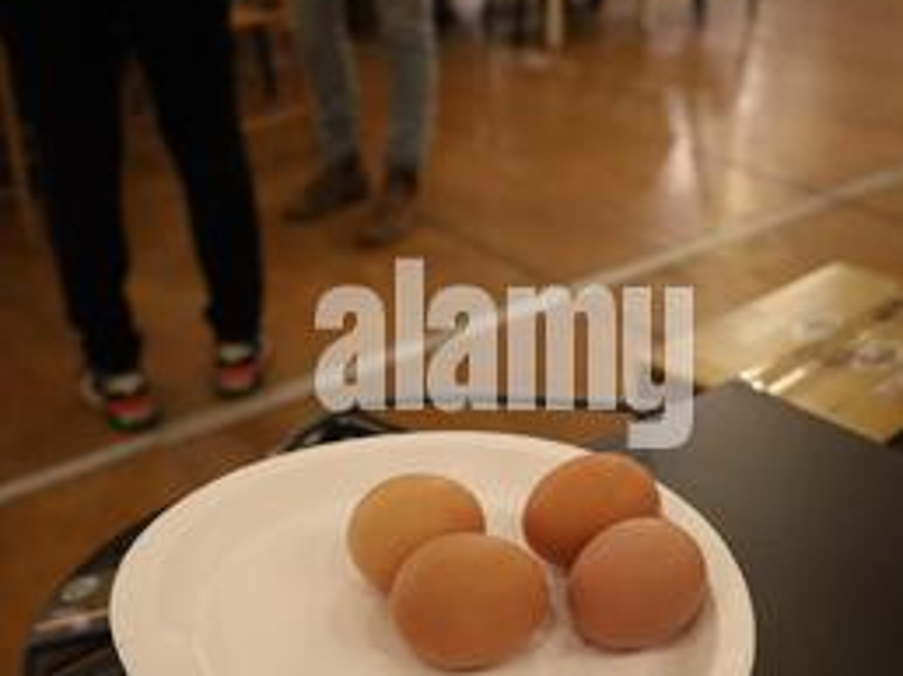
1. Please tell me the depth of the brown egg at pixel column 467, row 600 as seen from the camera.
around 0.647 metres
2. Tell me how far into the scene the spot at pixel column 183, row 600 sits, measured from the camera.
around 0.676 metres
3. i need the depth for the spot at pixel column 449, row 628
around 0.646 metres
4. What is the distance between the spot at pixel column 481, row 593 and the brown egg at pixel column 467, row 600, measured point to point?
around 0.006 metres
5. At what distance from the camera does the spot at pixel column 358, row 600 appear?
around 0.688 metres
6. How far into the scene is the spot at pixel column 481, row 593, counting from the camera?
around 0.648 metres
